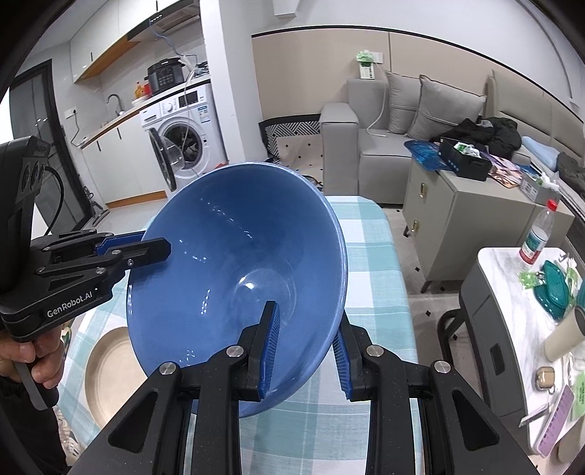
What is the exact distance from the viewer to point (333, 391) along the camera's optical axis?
0.740ft

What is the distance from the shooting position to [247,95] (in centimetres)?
132.6

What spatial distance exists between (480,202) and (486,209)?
0.04 meters

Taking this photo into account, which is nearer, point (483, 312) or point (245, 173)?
point (245, 173)

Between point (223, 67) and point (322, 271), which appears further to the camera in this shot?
point (223, 67)

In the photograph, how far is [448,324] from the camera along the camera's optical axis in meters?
0.64

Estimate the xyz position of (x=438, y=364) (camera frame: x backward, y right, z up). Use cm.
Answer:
(-5.7, 5.0, -4.3)

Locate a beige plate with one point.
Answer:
[108,370]

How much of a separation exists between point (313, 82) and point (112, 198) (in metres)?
2.28

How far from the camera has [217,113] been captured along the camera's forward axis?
3.951ft

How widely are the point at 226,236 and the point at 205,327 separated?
0.08 m

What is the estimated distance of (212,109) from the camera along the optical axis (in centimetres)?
117.4

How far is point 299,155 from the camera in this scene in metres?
1.85

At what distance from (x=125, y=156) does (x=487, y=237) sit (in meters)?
2.44

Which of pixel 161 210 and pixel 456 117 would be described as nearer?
pixel 161 210

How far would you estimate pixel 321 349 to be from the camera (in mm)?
84

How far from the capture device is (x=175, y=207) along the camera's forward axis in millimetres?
166

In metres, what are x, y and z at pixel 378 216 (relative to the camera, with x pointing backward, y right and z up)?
(-0.476, 0.191, 0.049)
